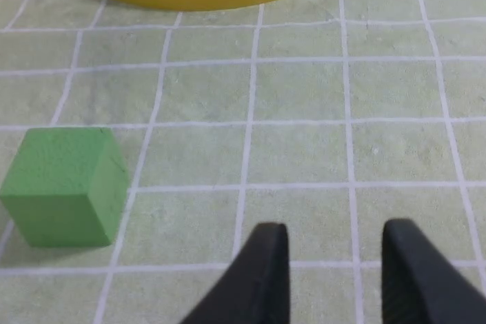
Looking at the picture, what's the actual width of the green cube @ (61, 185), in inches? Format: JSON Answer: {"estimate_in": 2.0}
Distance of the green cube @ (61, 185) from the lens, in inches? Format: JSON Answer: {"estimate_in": 9.4}
